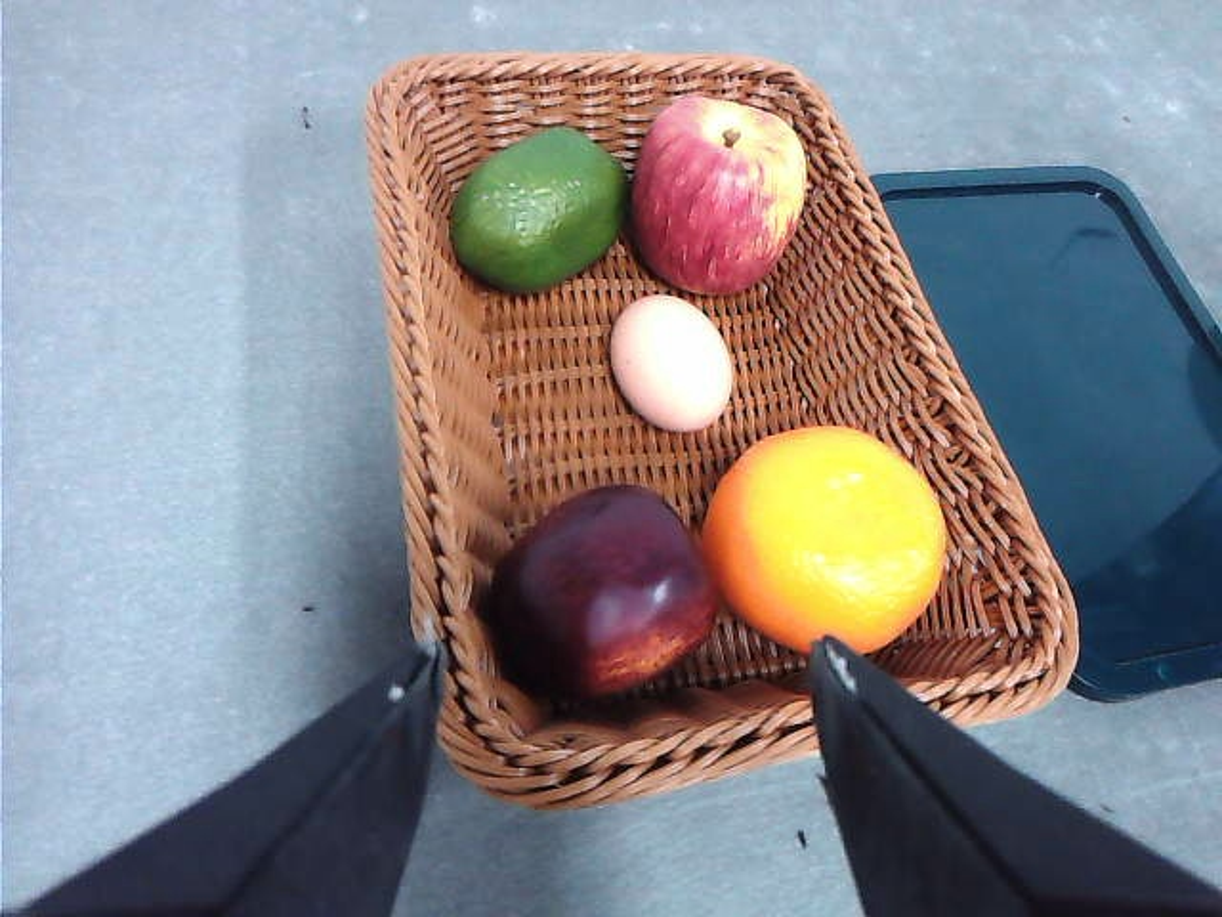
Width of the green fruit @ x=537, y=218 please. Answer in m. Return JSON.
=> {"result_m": 0.053}
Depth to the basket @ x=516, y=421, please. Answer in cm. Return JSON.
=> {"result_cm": 33.7}
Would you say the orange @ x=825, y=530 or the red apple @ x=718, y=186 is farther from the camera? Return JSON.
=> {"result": "red apple"}
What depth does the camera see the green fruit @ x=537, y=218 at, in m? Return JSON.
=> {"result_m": 0.330}
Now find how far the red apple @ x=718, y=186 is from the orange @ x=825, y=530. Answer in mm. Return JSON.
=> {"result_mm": 143}
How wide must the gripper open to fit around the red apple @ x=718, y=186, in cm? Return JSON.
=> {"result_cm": 6.5}
